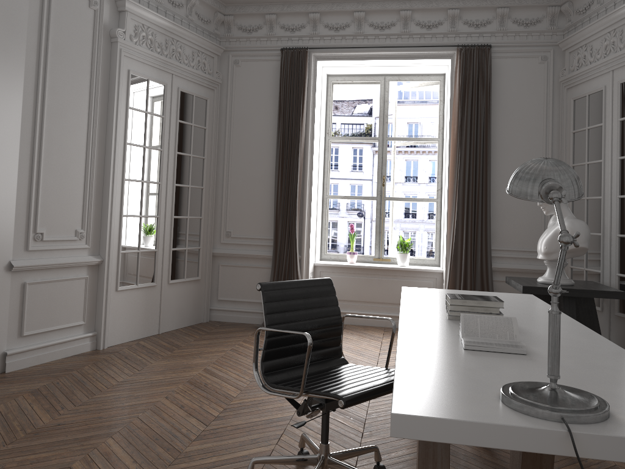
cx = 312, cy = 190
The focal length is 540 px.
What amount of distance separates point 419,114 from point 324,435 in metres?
7.63

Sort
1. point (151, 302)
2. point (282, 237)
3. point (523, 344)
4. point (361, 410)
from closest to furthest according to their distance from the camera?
point (523, 344), point (361, 410), point (151, 302), point (282, 237)

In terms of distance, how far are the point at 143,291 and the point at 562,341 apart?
3980 mm

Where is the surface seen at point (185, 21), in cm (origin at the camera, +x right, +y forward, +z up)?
(-136, 575, 180)

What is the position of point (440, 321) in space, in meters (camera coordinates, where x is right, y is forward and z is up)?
(0.62, 2.61, -0.63)

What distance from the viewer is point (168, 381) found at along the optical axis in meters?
3.91

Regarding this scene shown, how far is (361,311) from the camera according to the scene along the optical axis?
6249 mm

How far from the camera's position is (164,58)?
5360 mm

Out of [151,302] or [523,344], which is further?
[151,302]

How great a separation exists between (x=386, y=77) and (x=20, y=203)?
4315mm

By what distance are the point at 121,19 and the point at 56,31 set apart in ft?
2.36

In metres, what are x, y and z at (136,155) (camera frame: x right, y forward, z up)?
(-1.66, 5.08, 0.33)

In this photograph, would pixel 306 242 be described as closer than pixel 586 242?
No

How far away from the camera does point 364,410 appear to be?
3.48m

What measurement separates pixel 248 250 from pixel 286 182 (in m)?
0.90

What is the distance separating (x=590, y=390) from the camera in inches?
63.0

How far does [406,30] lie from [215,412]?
14.3ft

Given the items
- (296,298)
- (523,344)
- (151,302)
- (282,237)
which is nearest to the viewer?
(523,344)

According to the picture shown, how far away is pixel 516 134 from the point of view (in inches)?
225

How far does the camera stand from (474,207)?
18.6 feet

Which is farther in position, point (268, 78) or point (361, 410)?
point (268, 78)

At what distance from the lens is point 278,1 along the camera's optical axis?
20.0ft

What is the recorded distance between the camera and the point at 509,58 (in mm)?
5776
